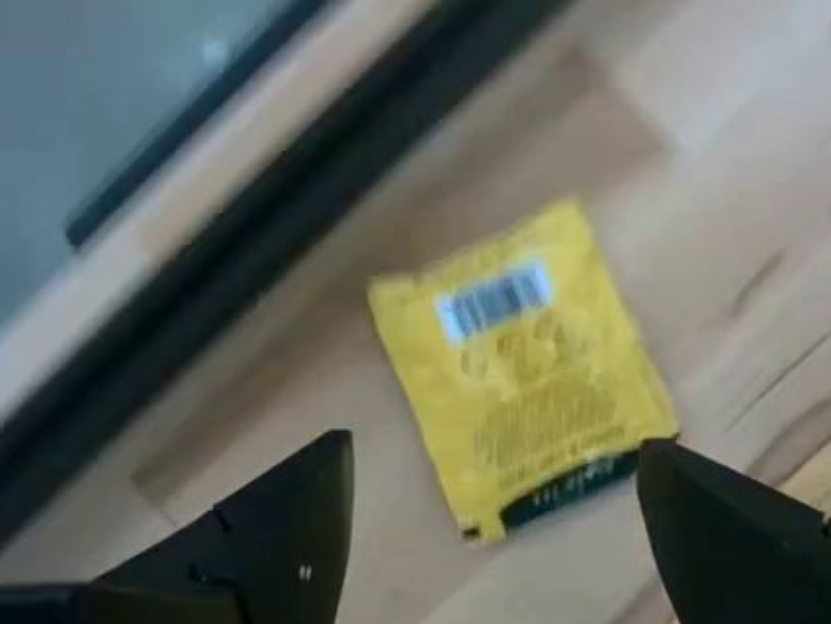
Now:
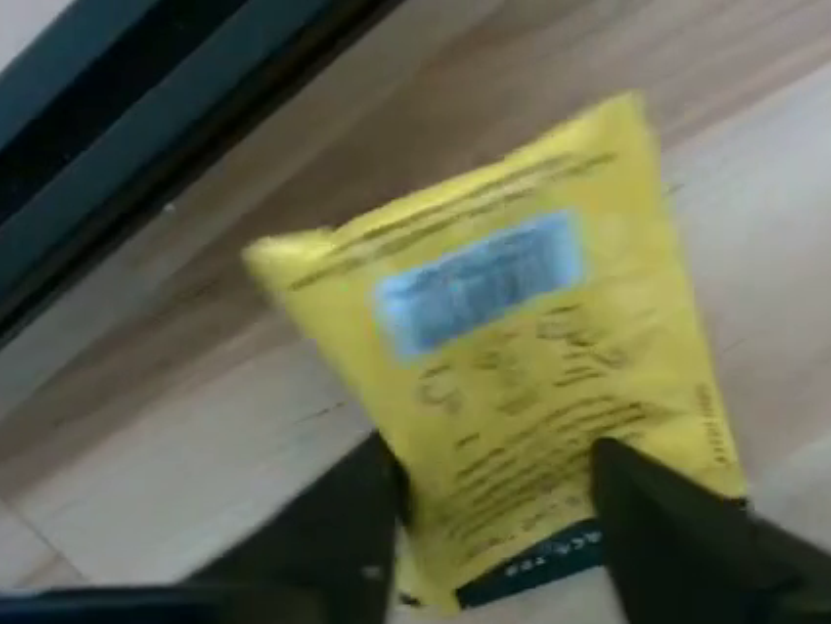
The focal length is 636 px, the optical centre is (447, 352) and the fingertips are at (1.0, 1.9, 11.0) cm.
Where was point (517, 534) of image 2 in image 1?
[537, 472]
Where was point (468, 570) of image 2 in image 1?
[504, 497]
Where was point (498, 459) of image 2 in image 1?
[519, 415]
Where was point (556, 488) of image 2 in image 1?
[561, 438]
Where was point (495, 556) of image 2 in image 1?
[520, 487]
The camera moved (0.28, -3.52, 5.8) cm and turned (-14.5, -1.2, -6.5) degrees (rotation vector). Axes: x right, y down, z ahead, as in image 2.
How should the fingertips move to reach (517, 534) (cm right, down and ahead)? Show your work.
Match in image 1: (537, 472)
Lens distortion: small
Corrected for the turn = (537, 472) rotated by (14.5, 1.2, 6.5) degrees = (544, 320)
Parallax in y = 320 - 534 = -214 px
Pixels from centre = 320 - 352 = -32 px
Depth = (focal length · move down - pixels from centre · move ahead) / parallax = (636 · (-3.52) - (-32) · 5.8) / (-214) = (-2238.72 - (-185.6)) / (-214) = -2053.12 / (-214) = 9.6 cm
Right of the camera = (x - centre x) · depth / focal length = (517 - 447) · 9.6 / 636 = 1.1 cm
Down from the camera = (y - centre y) · depth / focal length = (534 - 352) · 9.6 / 636 = 2.7 cm
Offset = (right, down, depth) - fingertips = (1.1, 2.7, 9.6) - (1.0, 1.9, 11.0) = (0.1, 0.8, -1.4) cm
Would the fingertips close on that exact spot? yes
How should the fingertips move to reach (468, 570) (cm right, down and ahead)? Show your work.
Match in image 1: (504, 497)
Lens distortion: small
Corrected for the turn = (504, 497) rotated by (14.5, 1.2, 6.5) degrees = (508, 340)
Parallax in y = 340 - 570 = -230 px
Pixels from centre = 340 - 352 = -12 px
Depth = (focal length · move down - pixels from centre · move ahead) / parallax = (636 · (-3.52) - (-12) · 5.8) / (-230) = (-2238.72 - (-69.6)) / (-230) = -2169.12 / (-230) = 9.4 cm
Right of the camera = (x - centre x) · depth / focal length = (468 - 447) · 9.4 / 636 = 0.3 cm
Down from the camera = (y - centre y) · depth / focal length = (570 - 352) · 9.4 / 636 = 3.2 cm
Offset = (right, down, depth) - fingertips = (0.3, 3.2, 9.4) - (1.0, 1.9, 11.0) = (-0.7, 1.3, -1.6) cm
Would the fingertips close on that exact spot? yes
